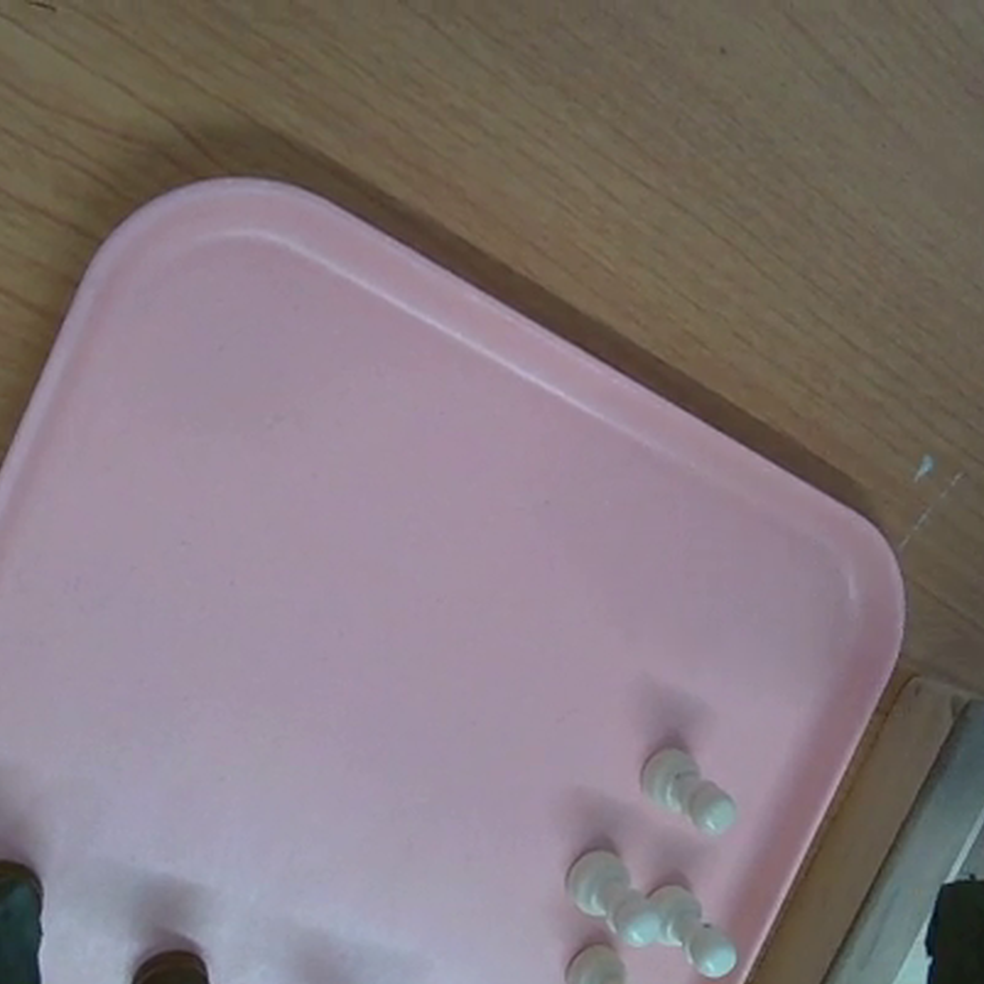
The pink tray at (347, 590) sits 5.0 inches from the gripper's fingertips.
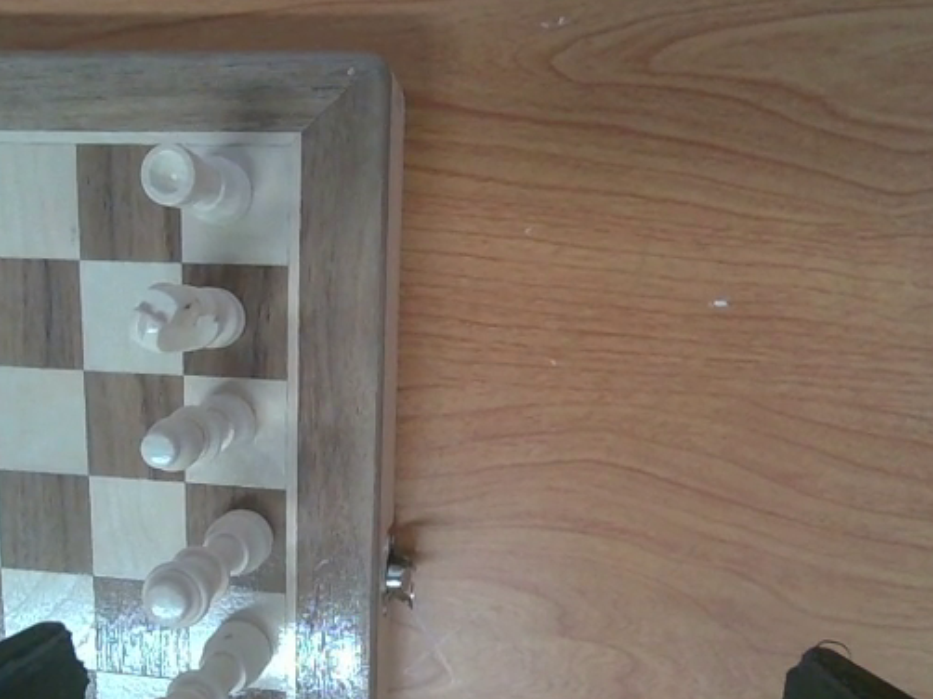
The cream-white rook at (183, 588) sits 3.4 inches from the gripper's fingertips.
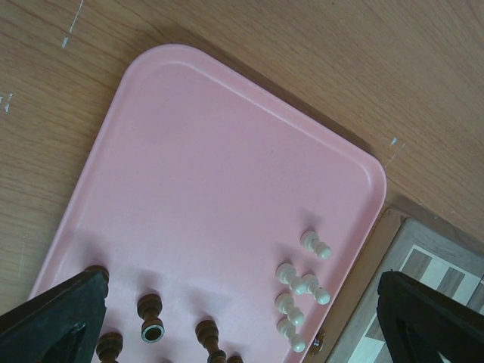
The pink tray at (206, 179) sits 4.6 inches from the gripper's fingertips.
